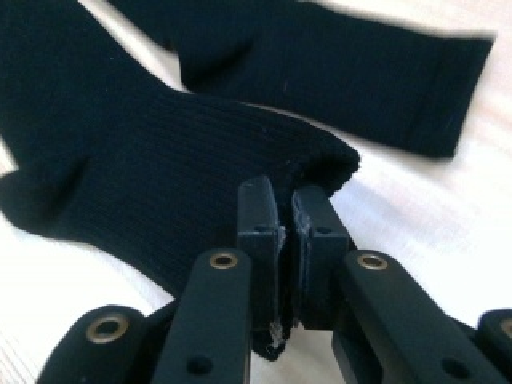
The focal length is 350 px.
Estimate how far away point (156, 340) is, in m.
0.06
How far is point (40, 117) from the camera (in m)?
0.18
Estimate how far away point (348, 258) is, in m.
0.07
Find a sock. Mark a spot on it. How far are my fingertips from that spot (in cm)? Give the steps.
Where the fingertips would meet: pixel (270, 212), depth: about 11.2 cm
Sock: pixel (376, 77), depth: about 16.8 cm
Forward = object depth - fingertip depth = 16.8 - 11.2 = 5.6 cm
Right of the fingertips: about 5.6 cm
Down from the fingertips: about -6.2 cm
Straight-line distance = sqrt(forward^2 + right^2 + down^2) = sqrt(5.6^2 + 5.6^2 + (-6.2)^2) = 10.1 cm
